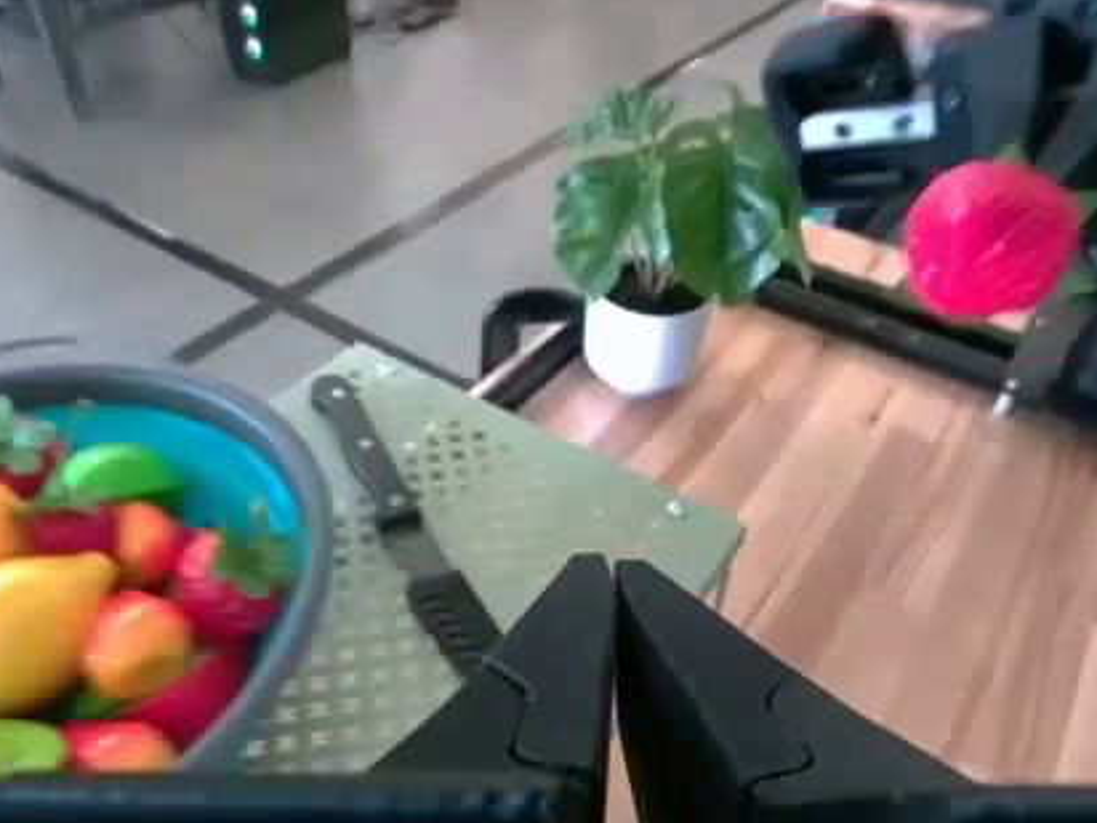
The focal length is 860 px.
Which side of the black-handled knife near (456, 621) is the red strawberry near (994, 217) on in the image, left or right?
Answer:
Right
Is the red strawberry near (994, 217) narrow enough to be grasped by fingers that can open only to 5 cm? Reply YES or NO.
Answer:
YES
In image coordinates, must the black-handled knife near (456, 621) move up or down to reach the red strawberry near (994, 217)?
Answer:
Up
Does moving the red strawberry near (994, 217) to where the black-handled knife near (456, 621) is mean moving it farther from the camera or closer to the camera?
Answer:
Farther
